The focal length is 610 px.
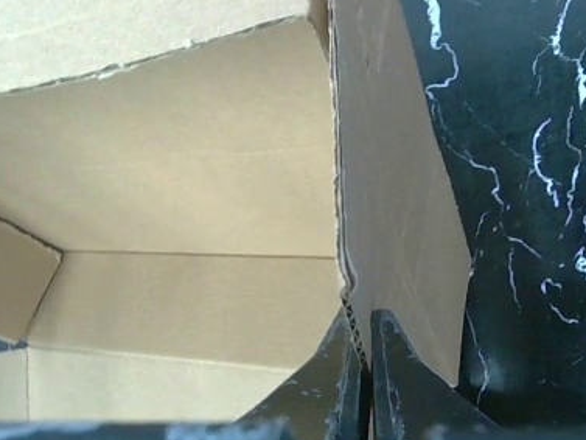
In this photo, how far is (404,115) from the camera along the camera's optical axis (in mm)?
176

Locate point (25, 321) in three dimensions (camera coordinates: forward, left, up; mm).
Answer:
(376, 155, -60)

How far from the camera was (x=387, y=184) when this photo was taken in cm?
16.1

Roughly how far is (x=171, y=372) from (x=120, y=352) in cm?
3.6

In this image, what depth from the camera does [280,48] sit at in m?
0.168

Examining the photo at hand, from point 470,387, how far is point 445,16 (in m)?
0.180

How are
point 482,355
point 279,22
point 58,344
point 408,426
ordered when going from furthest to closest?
1. point 58,344
2. point 482,355
3. point 279,22
4. point 408,426

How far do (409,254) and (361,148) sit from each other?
52 mm

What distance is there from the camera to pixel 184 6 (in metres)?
0.164

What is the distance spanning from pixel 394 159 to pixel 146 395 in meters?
0.224

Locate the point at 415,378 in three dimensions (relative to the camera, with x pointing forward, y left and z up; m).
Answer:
(0.095, -0.020, -0.025)

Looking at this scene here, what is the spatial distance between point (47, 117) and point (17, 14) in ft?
0.152

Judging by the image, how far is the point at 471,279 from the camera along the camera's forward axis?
27.5 centimetres

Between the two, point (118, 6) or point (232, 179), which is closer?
point (118, 6)

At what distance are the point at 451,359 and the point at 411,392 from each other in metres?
0.173

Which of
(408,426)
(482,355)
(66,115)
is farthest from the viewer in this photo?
(482,355)

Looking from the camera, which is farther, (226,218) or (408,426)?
(226,218)

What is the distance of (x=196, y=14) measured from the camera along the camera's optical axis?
160 millimetres

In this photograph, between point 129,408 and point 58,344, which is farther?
point 58,344

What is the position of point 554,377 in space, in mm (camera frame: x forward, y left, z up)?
(252, -114, -69)

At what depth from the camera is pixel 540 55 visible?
0.891ft

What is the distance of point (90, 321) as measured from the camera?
0.359 meters

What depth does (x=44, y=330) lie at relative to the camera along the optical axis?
0.374 m
